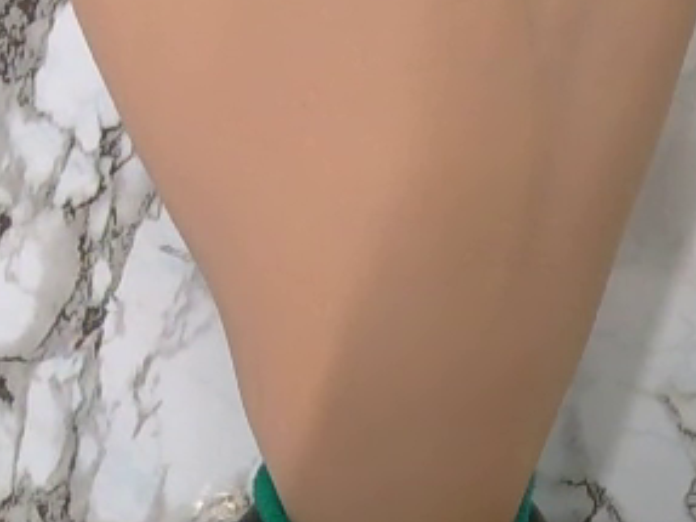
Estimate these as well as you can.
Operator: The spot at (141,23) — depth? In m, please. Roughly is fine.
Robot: The depth is 0.12m.
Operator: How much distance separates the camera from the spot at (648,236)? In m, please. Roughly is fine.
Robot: Depth: 0.19m.
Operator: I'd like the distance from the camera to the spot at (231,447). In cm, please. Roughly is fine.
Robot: I'd say 22cm.
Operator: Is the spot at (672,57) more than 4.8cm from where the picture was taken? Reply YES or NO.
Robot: YES
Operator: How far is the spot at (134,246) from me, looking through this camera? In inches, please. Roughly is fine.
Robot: Its depth is about 9in.
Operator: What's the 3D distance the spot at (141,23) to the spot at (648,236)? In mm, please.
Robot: Looks like 110mm.
